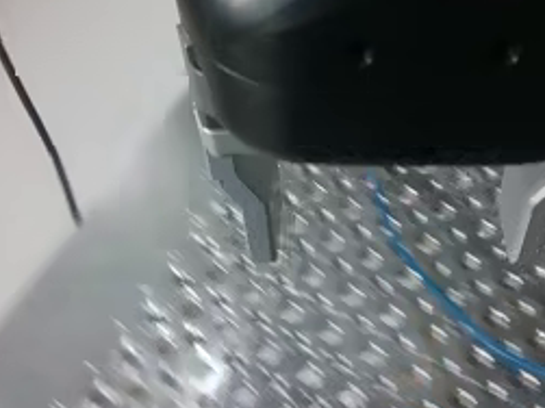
How far back from the lens is the point at (x=85, y=122)?
0.367 meters.

Compute the depth of the point at (x=66, y=257) in camera coordinates.
0.321 meters.

What depth does the camera see the point at (x=513, y=287) at?
0.290 meters.

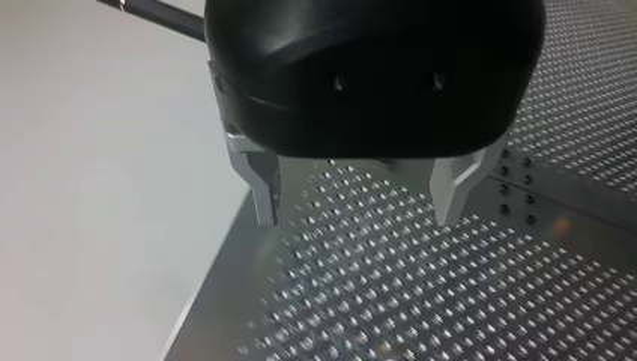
How far back from the lens is the point at (x=72, y=56)?
0.465 meters.

Compute the depth of the point at (x=141, y=36) in camera coordinates.
0.512 meters.

What depth does the camera see the point at (x=296, y=196) at?
0.429 meters.

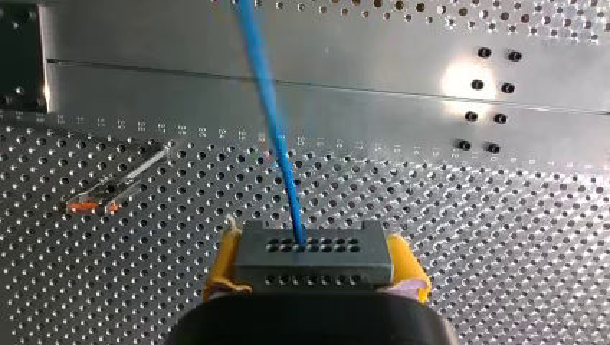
How far back from the lens is the point at (x=169, y=197)?
0.456 meters.

Compute the depth of the point at (x=302, y=74) in camera coordinates.
0.420 meters.

What depth does the camera see the point at (x=271, y=72) at?
0.420 meters.

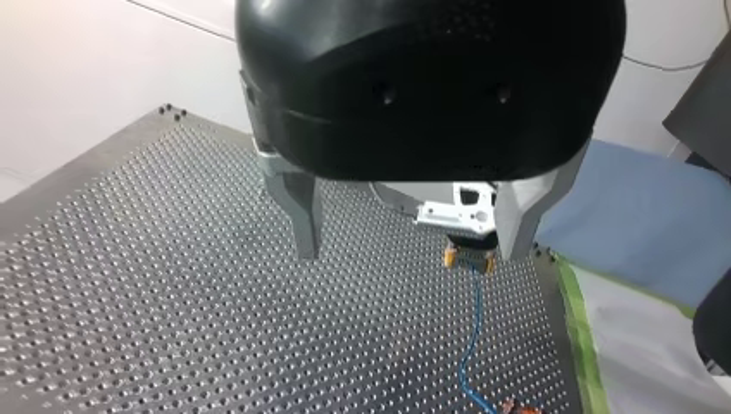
How far back from the lens is the point at (x=659, y=150)?
1.520 meters.

Compute the depth of the point at (x=199, y=387) in camera coordinates.
0.531 meters.

What depth does the camera see the point at (x=21, y=138) at?
1.696 meters.

